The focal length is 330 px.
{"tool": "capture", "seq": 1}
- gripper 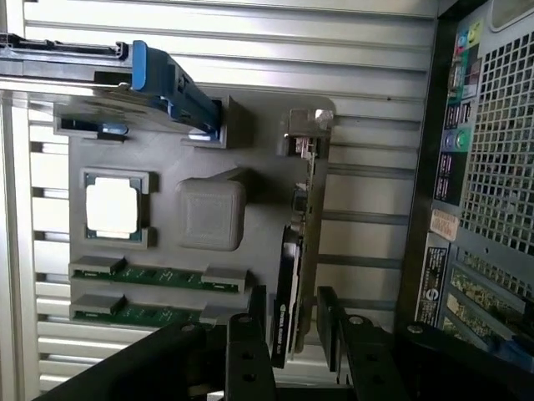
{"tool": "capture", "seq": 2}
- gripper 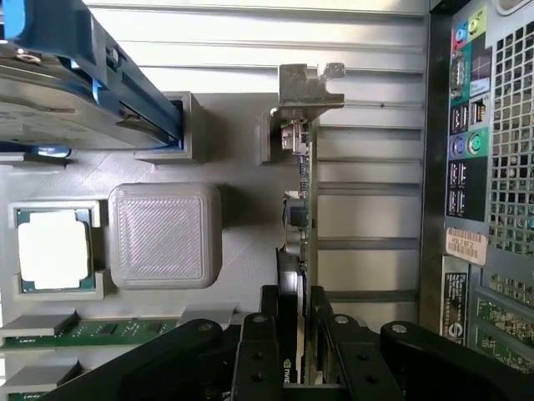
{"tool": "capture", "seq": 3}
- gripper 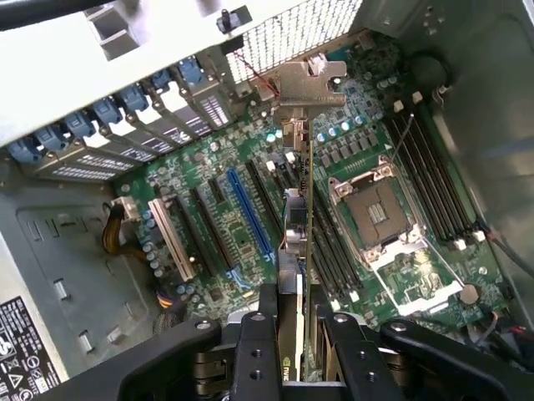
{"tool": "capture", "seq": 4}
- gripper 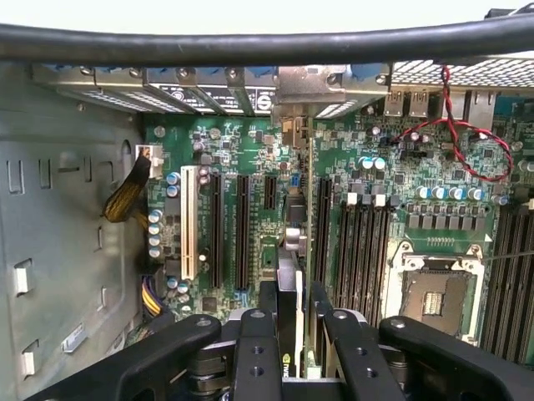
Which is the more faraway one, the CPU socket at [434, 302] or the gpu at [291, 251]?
Of the CPU socket at [434, 302] and the gpu at [291, 251], the one with the larger depth is the CPU socket.
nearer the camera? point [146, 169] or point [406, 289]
Of point [146, 169] and point [406, 289], the lower depth value goes to point [146, 169].
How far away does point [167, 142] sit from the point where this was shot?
Point [167, 142] has a depth from the camera of 0.248 metres.
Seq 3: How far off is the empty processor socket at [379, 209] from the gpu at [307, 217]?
The empty processor socket at [379, 209] lies at a distance from the gpu at [307, 217] of about 0.203 metres.
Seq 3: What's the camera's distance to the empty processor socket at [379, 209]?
The estimated depth of the empty processor socket at [379, 209] from the camera is 0.329 metres.
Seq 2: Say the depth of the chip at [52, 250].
Measured from the camera, the chip at [52, 250] is 0.205 metres away.
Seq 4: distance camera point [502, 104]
Point [502, 104] is at a depth of 0.233 metres.
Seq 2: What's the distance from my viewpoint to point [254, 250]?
From where the picture was taken, point [254, 250] is about 0.227 metres away.
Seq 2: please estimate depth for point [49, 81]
Point [49, 81] lies at roughly 0.083 metres from the camera.
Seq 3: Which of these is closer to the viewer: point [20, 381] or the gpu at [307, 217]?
Of point [20, 381] and the gpu at [307, 217], the one in front from the camera's view is the gpu at [307, 217].
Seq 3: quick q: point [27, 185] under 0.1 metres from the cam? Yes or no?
no
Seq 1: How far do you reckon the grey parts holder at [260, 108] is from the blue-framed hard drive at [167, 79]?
The distance of the grey parts holder at [260, 108] from the blue-framed hard drive at [167, 79] is about 0.150 metres.
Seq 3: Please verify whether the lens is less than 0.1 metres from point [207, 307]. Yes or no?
no
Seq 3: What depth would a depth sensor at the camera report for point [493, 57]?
The camera's distance to point [493, 57] comes out to 0.226 metres.
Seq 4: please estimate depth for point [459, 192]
Point [459, 192] has a depth from the camera of 0.244 metres.
